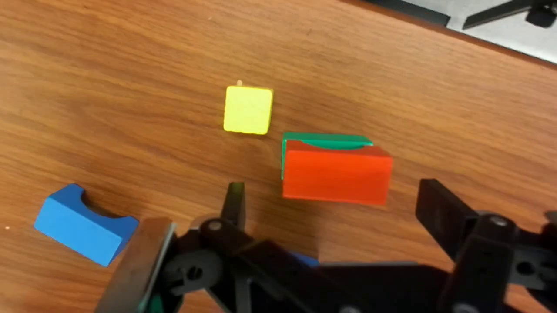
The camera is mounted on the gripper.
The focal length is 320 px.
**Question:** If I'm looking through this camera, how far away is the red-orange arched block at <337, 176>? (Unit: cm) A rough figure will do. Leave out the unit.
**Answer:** 18

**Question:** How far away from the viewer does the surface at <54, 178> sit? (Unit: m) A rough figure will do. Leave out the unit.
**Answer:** 0.25

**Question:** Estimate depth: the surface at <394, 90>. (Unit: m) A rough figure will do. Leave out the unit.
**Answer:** 0.23

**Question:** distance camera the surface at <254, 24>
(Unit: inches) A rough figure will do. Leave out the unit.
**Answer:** 9

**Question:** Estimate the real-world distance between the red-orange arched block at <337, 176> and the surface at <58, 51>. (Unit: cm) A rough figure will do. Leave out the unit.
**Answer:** 22

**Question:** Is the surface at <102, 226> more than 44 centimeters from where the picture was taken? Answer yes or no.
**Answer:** No.

